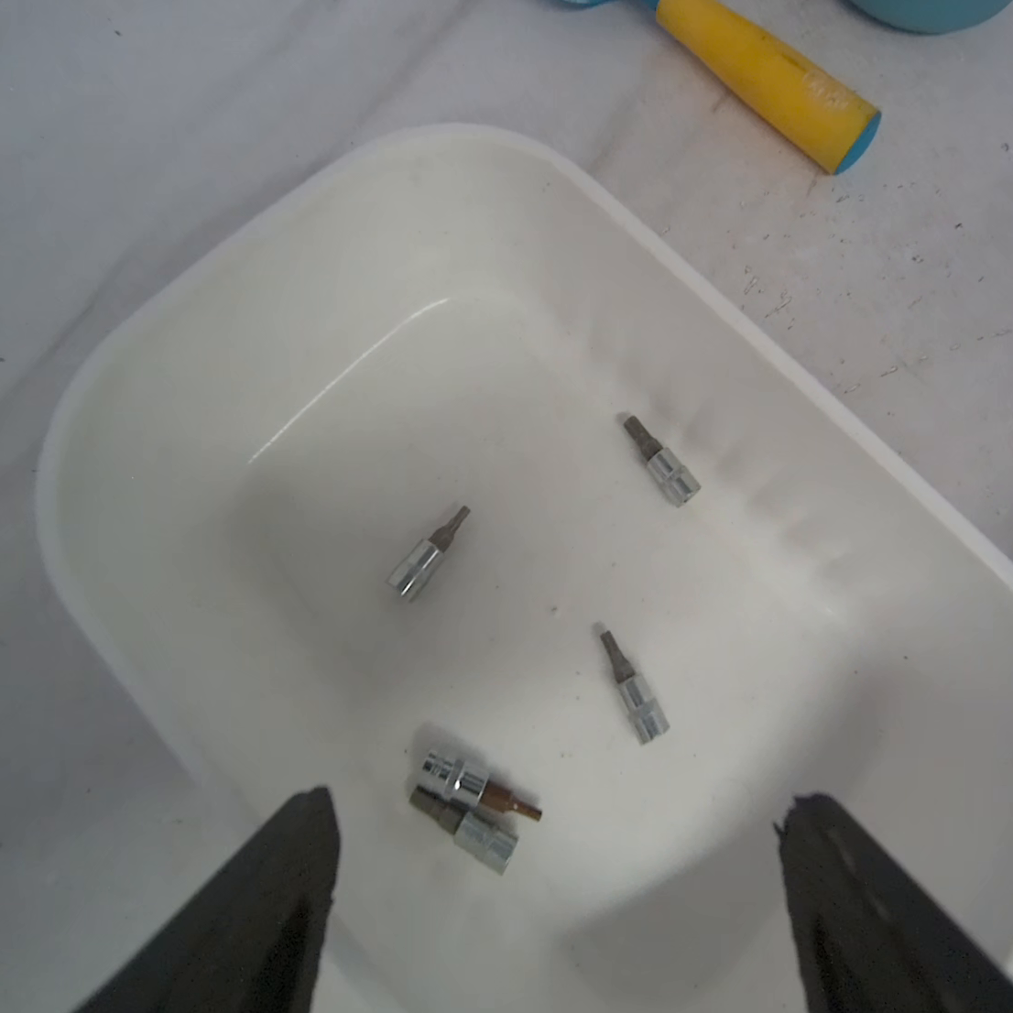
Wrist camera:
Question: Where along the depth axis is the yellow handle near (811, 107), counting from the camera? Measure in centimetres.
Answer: 24cm

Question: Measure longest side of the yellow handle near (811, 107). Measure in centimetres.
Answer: 10cm

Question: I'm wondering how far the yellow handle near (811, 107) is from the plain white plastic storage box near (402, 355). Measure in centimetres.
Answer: 18cm

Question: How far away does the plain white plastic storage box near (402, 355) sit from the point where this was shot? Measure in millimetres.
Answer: 224mm

